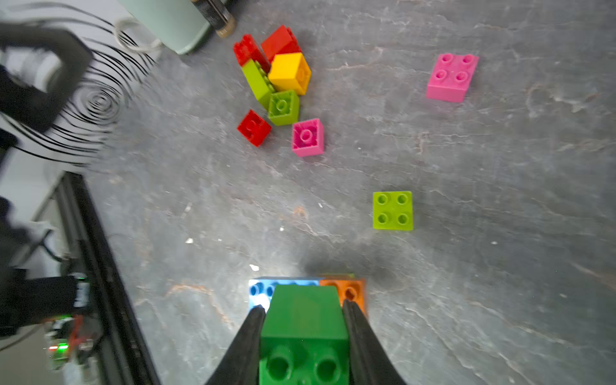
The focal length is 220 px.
depth of the spot at pixel (x=352, y=66)
Answer in centimeters.
The camera is 26.1 cm from the spot at pixel (x=352, y=66).
What's the z-distance of the lime square brick at pixel (x=392, y=210) from the camera? Answer in centimeters.
The depth is 18.9 cm.
Pick the nearer of the spot at pixel (x=504, y=317) and the dark green lego brick at pixel (x=305, y=320).
Looks like the dark green lego brick at pixel (x=305, y=320).
Looking at this photo, what's the depth of the spot at pixel (x=323, y=99)? Answer in centimeters.
That's 26.8 cm.
Compute the depth of the spot at pixel (x=126, y=113) in camera coordinates. Answer in centimeters.
Roughly 46.7 cm.
Relative to the camera, is the spot at pixel (x=538, y=342) farther off than the spot at pixel (x=213, y=319)? (Y/N)
N
